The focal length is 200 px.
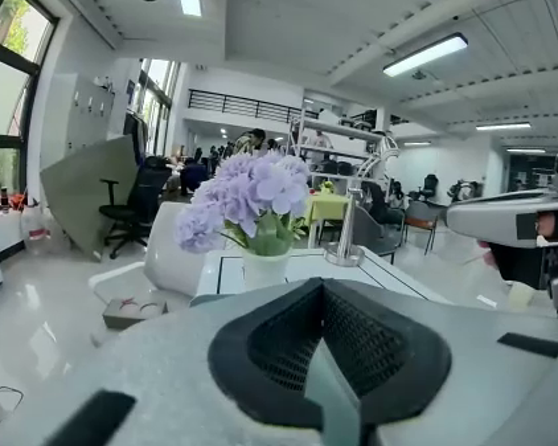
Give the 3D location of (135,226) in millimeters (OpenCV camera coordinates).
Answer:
(-1669, 102, 2199)

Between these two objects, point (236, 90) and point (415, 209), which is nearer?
point (415, 209)

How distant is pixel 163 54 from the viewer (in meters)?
2.322

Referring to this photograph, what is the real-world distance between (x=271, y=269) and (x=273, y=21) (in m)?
2.839

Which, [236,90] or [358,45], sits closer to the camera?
[358,45]

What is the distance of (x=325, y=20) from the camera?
59.56 inches

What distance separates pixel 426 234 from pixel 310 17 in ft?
14.430

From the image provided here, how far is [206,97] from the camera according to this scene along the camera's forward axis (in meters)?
4.110

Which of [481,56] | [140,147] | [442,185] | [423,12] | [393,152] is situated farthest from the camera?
[442,185]

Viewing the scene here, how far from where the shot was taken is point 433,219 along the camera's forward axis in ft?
8.057

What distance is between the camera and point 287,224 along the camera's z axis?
21.9cm

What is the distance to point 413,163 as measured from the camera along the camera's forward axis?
4174 millimetres

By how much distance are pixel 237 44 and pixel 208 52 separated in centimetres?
51.0

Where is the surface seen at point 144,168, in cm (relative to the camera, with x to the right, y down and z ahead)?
(-172.7, -61.0, 233.7)

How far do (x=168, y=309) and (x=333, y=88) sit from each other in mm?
3829

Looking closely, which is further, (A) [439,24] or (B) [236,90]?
(B) [236,90]

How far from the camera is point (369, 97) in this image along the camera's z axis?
3.141m

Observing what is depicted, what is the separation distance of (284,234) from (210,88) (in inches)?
203.14

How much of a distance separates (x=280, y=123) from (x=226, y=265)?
461.0 cm

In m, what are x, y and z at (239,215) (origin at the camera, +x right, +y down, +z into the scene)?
(-0.037, -0.007, 0.195)

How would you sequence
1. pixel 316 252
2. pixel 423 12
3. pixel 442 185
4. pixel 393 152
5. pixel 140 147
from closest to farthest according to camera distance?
pixel 393 152 < pixel 316 252 < pixel 423 12 < pixel 140 147 < pixel 442 185

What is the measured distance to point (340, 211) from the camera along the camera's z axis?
210.3 cm

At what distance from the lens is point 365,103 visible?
10.474ft
